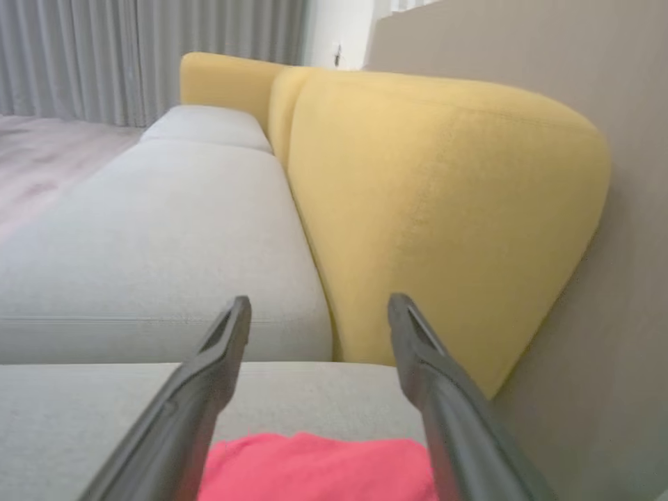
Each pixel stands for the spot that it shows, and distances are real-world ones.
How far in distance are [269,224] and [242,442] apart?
1.798 ft

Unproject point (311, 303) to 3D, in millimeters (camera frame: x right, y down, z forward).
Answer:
(-37, 87, 550)

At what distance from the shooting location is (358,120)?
2.036ft

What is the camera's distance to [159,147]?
44.59 inches

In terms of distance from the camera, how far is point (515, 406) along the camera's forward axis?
618 millimetres

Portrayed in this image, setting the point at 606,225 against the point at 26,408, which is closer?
the point at 26,408

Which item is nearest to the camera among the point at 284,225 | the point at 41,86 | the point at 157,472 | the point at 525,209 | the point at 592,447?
the point at 157,472

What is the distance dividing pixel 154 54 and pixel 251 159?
8.226 feet

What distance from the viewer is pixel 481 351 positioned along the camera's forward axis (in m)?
0.529

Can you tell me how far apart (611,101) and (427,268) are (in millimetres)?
359

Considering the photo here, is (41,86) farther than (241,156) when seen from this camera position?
Yes

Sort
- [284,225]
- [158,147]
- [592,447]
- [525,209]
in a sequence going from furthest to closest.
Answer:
[158,147]
[284,225]
[592,447]
[525,209]

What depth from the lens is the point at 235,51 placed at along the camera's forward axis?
3.071 meters

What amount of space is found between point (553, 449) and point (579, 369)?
148 mm

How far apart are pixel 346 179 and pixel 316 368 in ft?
1.156

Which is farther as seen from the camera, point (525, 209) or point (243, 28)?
point (243, 28)

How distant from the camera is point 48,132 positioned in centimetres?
248.8

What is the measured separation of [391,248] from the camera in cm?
46.2

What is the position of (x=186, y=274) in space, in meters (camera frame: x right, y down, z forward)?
(-0.227, 0.037, 0.515)

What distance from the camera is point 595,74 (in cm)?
53.1

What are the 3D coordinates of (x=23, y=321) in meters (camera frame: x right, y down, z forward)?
(-0.401, 0.090, 0.405)

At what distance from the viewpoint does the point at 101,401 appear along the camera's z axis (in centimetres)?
28.5

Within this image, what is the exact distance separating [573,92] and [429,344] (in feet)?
2.126
